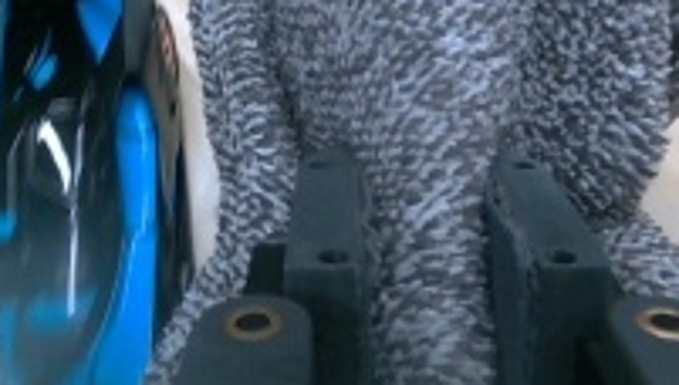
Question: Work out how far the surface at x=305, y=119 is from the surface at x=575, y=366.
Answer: The distance is about 4.4 centimetres.

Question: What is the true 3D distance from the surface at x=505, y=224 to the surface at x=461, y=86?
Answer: Approximately 1.8 centimetres.

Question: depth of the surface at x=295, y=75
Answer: Somewhere near 9.5 centimetres.

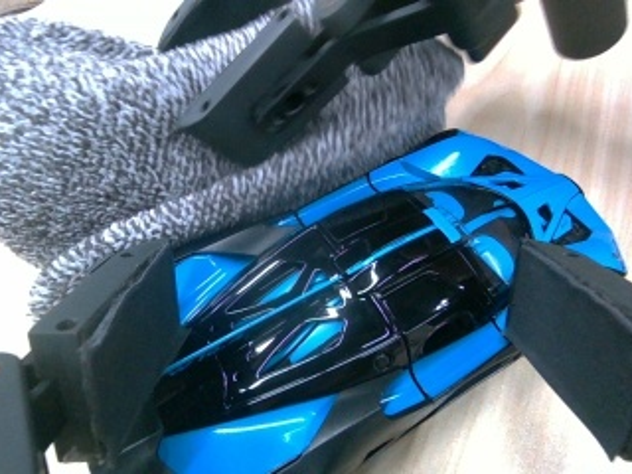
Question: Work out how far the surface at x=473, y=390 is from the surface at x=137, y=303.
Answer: The distance is about 9.1 centimetres.

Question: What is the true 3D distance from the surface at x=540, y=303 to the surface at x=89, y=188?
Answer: Approximately 10.4 centimetres.

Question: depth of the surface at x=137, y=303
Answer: Somewhere near 6.9 centimetres.

